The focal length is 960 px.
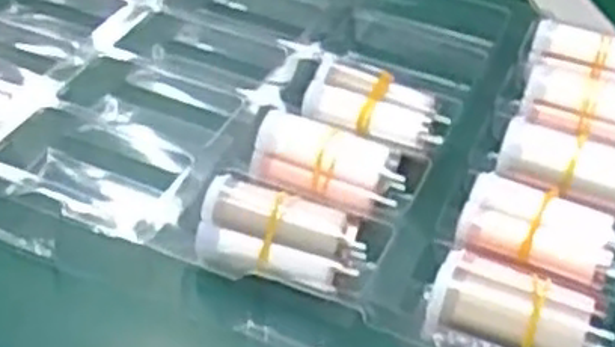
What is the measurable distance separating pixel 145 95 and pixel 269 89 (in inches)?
3.31

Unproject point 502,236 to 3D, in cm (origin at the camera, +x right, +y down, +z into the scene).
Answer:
(8.4, 2.7, 41.8)

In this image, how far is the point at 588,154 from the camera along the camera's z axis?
0.459 m

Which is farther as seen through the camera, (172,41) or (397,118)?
(172,41)

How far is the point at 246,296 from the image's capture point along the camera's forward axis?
1.377ft

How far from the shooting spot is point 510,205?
1.384 ft

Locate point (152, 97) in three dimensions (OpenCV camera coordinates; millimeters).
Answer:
(-88, -43, 544)

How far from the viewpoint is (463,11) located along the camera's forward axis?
0.604 m

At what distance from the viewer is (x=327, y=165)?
1.480 ft

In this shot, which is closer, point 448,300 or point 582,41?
point 448,300

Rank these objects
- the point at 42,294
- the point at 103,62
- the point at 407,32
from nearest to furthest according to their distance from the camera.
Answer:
the point at 42,294
the point at 103,62
the point at 407,32

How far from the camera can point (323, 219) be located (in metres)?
0.411

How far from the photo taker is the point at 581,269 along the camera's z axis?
41.2 cm

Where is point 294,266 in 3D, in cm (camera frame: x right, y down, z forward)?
(-0.5, 3.9, 41.2)

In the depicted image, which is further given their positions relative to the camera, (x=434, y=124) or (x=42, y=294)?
(x=434, y=124)

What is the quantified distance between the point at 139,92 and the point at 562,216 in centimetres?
24.8

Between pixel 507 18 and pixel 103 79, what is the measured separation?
0.245 metres

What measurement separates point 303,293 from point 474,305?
75 mm

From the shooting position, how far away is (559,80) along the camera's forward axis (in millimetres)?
510

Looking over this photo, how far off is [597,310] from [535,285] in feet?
0.082

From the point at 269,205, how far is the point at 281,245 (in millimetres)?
17

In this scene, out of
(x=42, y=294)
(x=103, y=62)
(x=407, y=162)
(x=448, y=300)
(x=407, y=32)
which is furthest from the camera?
(x=407, y=32)

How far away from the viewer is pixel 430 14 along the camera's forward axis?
611mm
